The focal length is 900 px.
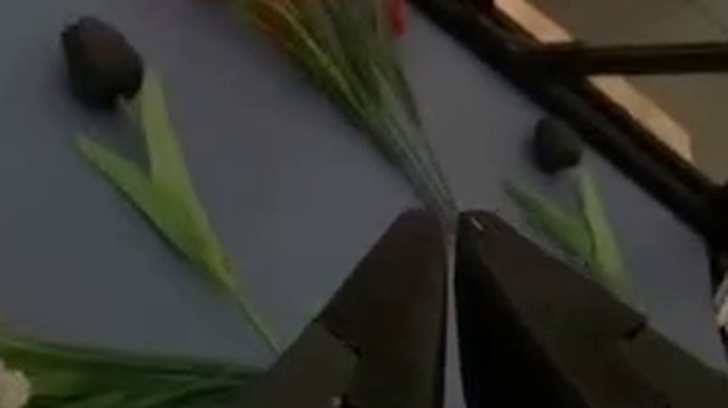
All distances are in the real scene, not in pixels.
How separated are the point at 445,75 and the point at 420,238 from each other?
613 mm

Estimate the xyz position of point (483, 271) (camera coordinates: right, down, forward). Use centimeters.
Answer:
(1.2, 0.7, 9.0)

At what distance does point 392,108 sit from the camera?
1.989ft

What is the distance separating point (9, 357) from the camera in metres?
0.32

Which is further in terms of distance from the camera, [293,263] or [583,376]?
[293,263]

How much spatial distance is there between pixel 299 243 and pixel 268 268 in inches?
1.12

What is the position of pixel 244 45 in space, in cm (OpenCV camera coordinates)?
(-7.6, -10.0, 55.6)

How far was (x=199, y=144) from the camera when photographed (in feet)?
1.56

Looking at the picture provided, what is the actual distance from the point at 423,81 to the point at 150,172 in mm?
285

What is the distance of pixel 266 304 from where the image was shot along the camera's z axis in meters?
0.43

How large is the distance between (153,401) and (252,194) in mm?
153

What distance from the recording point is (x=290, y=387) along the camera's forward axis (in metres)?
0.07

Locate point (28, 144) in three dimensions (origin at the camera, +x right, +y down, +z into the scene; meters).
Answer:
(-0.153, -0.027, 0.407)

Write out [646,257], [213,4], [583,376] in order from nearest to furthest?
[583,376]
[213,4]
[646,257]

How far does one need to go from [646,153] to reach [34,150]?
1.866ft

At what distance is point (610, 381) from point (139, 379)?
1.004ft

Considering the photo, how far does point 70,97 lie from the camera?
0.44m

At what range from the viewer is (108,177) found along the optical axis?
42.3cm

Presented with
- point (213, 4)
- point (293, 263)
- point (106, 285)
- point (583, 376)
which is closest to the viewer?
point (583, 376)

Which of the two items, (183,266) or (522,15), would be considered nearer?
(183,266)

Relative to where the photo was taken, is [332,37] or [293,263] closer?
[293,263]

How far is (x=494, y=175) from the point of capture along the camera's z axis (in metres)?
0.65

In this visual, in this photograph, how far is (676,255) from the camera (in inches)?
29.30
